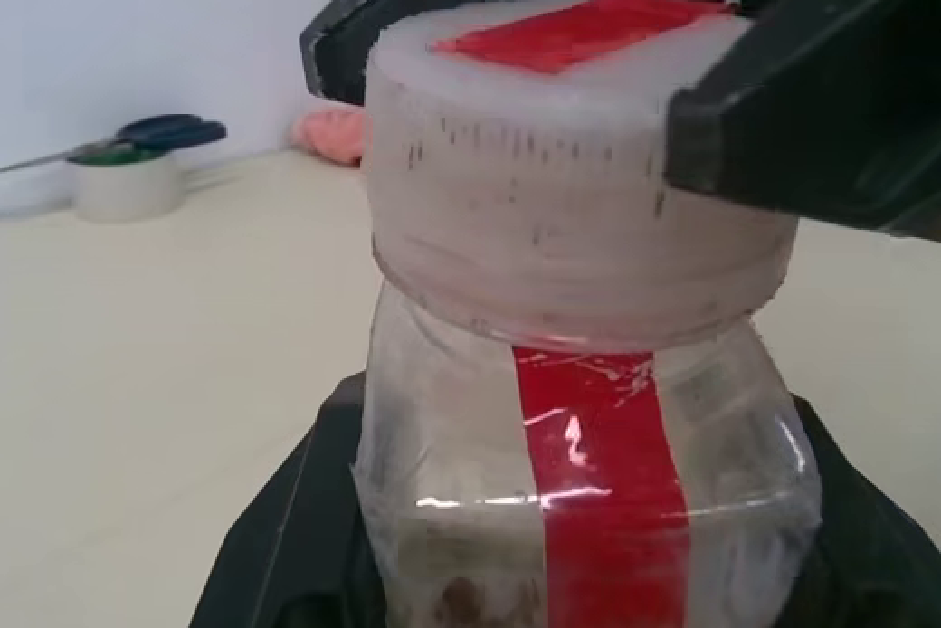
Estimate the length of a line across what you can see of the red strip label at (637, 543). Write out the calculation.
True size ≈ 1.1 cm
Endpoints: (546, 552), (689, 538)
Size in the image = √((689 - 546)² + (552 - 538)²) = 144 px
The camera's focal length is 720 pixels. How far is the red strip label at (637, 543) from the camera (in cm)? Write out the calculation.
Depth = focal length × true size / size in the image = 720 × 1.1 / 144 = 5.5 cm
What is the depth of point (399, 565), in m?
0.06
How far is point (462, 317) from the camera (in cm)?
6.2
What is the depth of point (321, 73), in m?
0.07
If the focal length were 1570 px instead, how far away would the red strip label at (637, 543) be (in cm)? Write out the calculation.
Depth = focal length × true size / size in the image = 1570 × 1.1 / 144 = 12.0 cm
